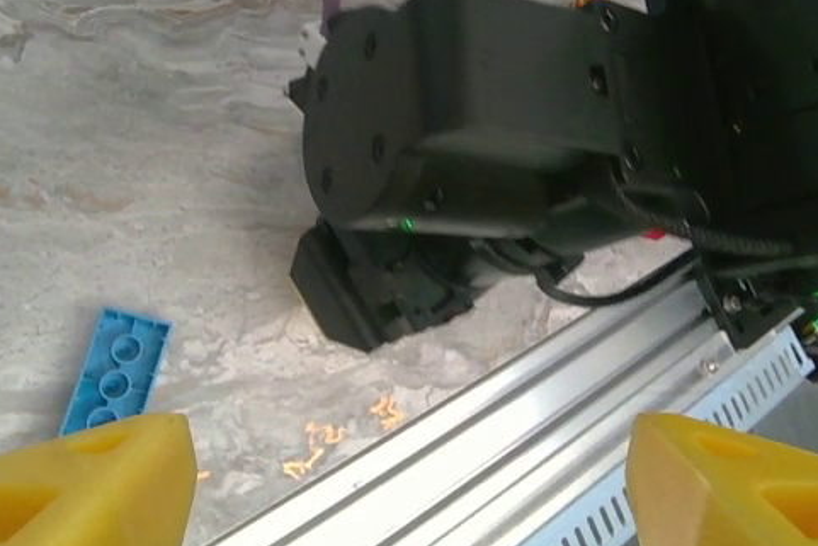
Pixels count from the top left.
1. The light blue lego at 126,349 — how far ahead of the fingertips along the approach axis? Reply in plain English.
Only counting the approach direction, the light blue lego at 126,349 is forward of the fingertip plane by 17.1 cm.
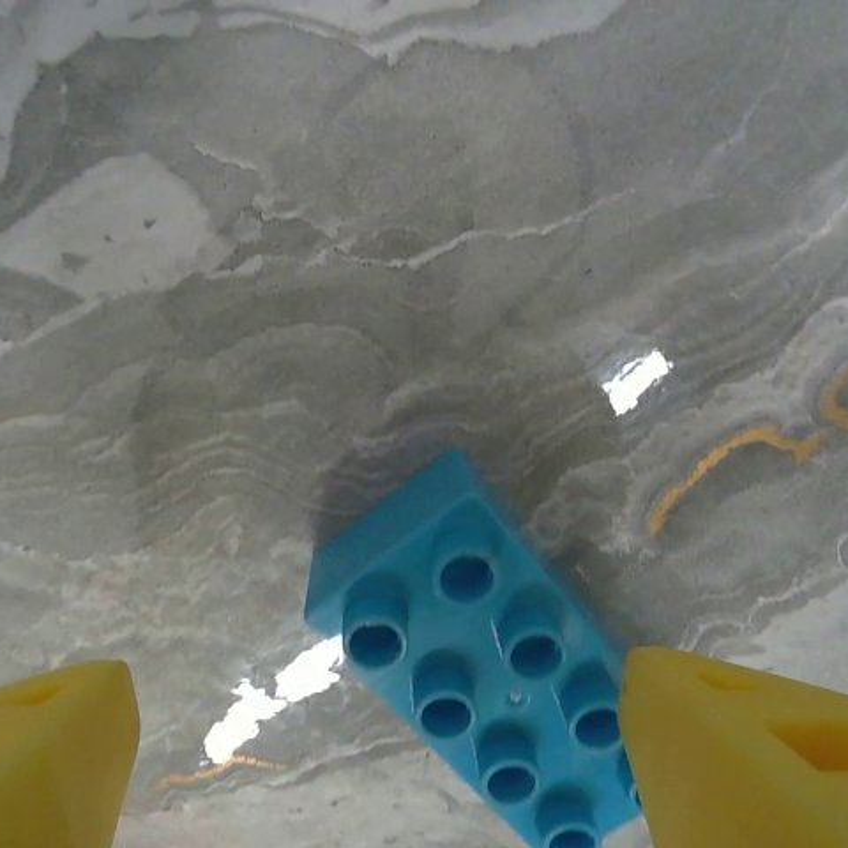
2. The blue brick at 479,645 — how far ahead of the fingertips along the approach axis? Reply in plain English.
Only counting the approach direction, the blue brick at 479,645 is forward of the fingertip plane by 0.7 cm.
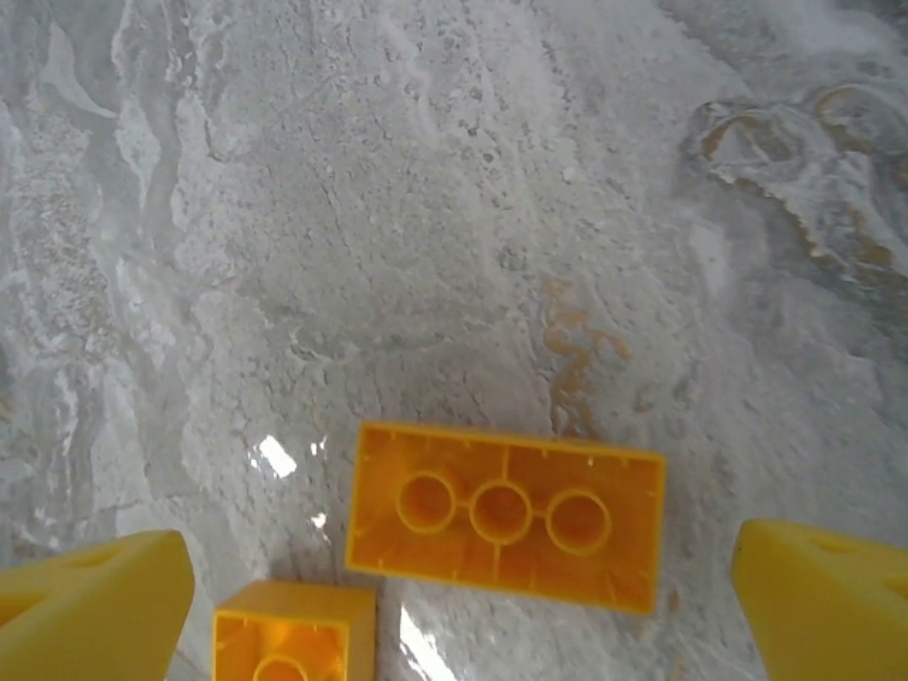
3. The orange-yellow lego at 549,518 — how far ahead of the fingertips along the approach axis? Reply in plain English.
Only counting the approach direction, the orange-yellow lego at 549,518 is forward of the fingertip plane by 1.8 cm.
